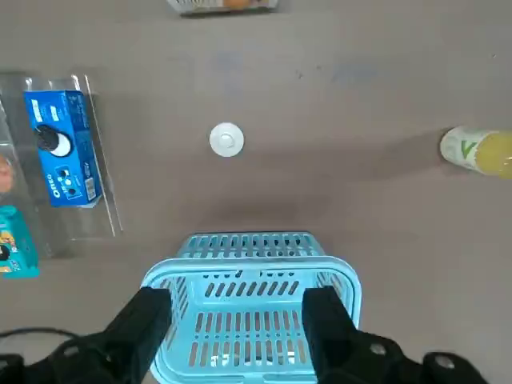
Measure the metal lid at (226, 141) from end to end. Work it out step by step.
Physical span ≈ 6.0 cm
Endpoints: (226, 122), (226, 157)
Span in pixels = 157 - 122 = 35 px
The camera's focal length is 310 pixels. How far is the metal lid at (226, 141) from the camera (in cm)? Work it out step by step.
Depth = focal length · physical span / span in pixels = 310 · 6.0 / 35 = 53.1 cm
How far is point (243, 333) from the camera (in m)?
0.583
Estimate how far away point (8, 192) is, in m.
0.457
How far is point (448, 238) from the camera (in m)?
0.619
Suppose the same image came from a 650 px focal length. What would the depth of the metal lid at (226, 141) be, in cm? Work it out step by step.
Depth = focal length · physical span / span in pixels = 650 · 6.0 / 35 = 111.4 cm
